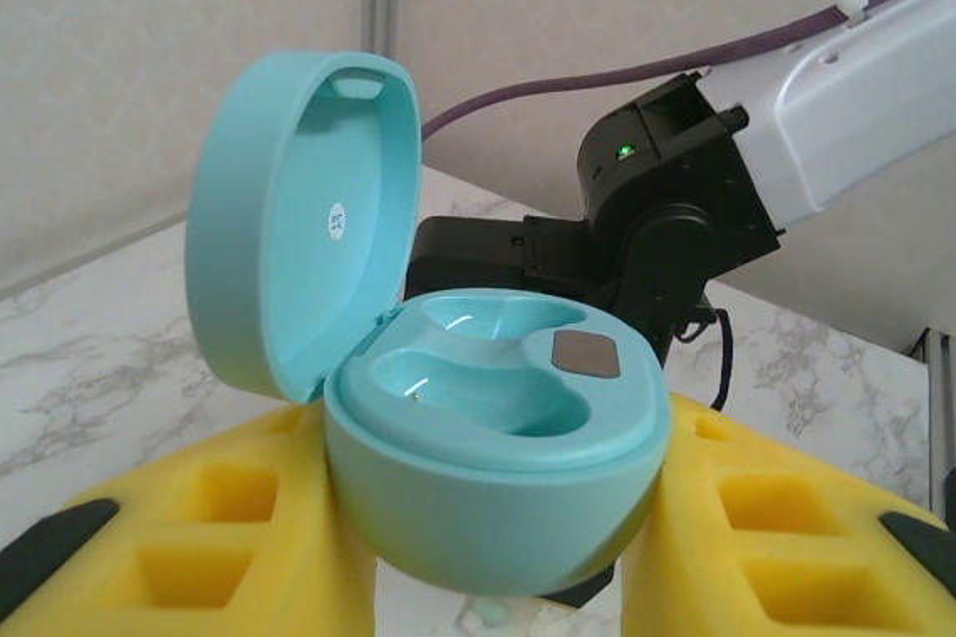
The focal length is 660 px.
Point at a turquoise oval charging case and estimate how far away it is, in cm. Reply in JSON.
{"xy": [500, 416], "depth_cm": 8.1}
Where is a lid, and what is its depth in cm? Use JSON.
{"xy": [306, 185], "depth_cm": 9.7}
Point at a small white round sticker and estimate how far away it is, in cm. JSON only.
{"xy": [336, 220], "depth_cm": 10.6}
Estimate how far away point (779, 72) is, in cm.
23.9
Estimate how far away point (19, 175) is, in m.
0.553
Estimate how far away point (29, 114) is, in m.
0.539
